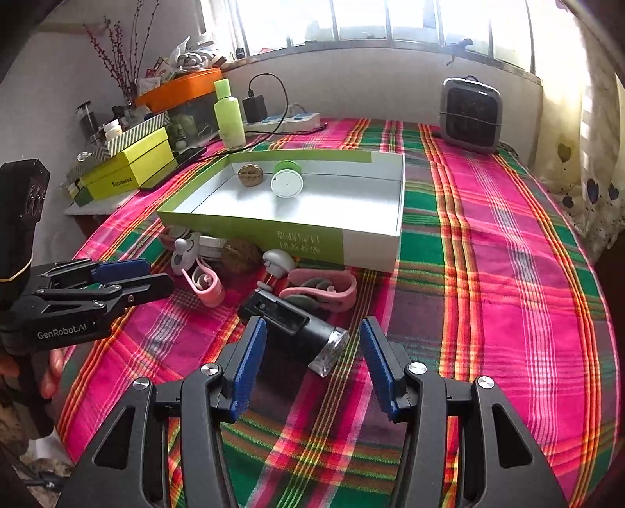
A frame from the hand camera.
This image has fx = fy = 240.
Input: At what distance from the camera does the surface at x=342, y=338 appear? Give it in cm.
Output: About 12.1 cm.
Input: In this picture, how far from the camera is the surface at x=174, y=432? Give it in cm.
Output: The surface at x=174, y=432 sits about 10.3 cm away.
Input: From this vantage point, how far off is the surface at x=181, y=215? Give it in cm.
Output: Close to 20.6 cm.
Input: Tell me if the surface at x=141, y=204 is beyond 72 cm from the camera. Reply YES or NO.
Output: NO
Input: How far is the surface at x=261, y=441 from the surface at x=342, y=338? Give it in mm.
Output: About 73 mm.
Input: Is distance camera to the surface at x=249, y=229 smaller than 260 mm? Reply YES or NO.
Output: YES
